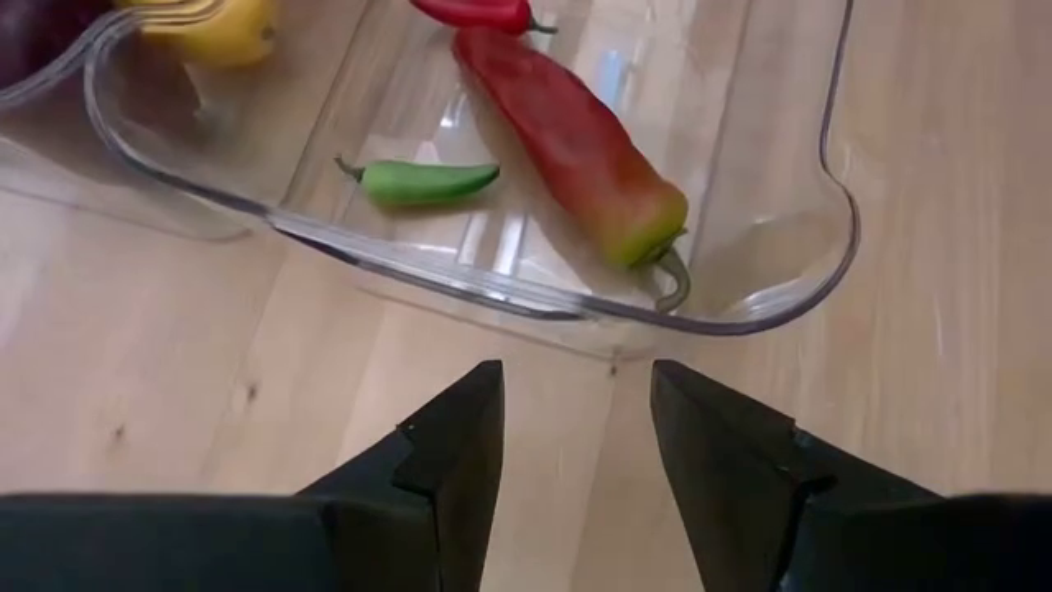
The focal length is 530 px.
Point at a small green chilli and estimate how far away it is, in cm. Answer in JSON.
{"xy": [400, 183], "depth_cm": 20.9}
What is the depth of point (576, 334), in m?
0.208
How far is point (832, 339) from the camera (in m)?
0.207
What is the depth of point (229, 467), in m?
0.197
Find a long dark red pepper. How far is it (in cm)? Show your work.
Location: (627, 206)
Edges: (547, 186), (620, 124)
Span in the image = √((620 − 547)² + (186 − 124)²) = 96 px
Physical span ≈ 3.5 cm
Distance = focal length × physical span / span in the image = 530 × 3.5 / 96 = 19.3 cm
